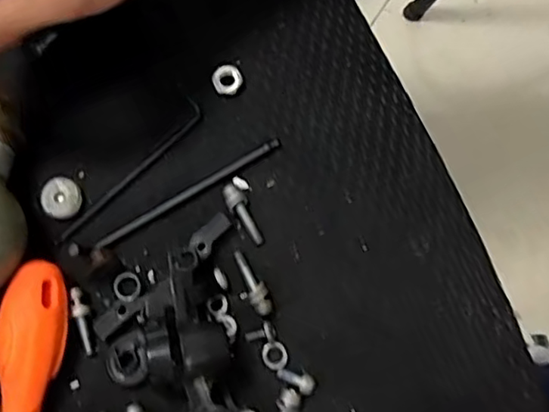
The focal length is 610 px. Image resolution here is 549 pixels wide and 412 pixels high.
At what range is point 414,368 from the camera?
1.025 ft

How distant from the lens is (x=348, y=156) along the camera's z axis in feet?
1.099

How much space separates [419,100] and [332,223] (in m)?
0.626

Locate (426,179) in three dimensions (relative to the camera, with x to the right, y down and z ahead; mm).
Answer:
(80, -15, 337)

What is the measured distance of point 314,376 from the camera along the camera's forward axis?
12.07 inches

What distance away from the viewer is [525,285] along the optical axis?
822 millimetres

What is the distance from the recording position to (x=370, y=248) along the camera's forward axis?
1.057 ft

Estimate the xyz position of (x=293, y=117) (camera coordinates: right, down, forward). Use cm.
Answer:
(1.0, -5.0, 33.8)

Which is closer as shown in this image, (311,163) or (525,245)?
(311,163)

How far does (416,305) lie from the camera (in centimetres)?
31.8

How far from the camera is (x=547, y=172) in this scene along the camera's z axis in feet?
2.863

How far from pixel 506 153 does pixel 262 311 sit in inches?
26.55

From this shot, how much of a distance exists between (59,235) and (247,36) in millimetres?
157

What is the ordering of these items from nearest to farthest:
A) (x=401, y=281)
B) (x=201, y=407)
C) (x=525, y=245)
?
(x=201, y=407) < (x=401, y=281) < (x=525, y=245)

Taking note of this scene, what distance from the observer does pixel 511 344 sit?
0.319 metres

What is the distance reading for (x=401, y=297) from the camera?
0.318 meters

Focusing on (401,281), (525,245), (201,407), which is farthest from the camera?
(525,245)

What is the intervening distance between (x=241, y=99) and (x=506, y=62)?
2.222 feet

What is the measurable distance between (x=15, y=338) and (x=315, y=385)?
0.142 meters

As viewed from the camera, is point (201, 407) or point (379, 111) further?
point (379, 111)

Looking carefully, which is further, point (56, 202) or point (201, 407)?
point (56, 202)

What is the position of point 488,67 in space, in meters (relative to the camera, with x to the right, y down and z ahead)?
(0.309, -0.204, 0.900)

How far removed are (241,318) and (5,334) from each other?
0.374 ft
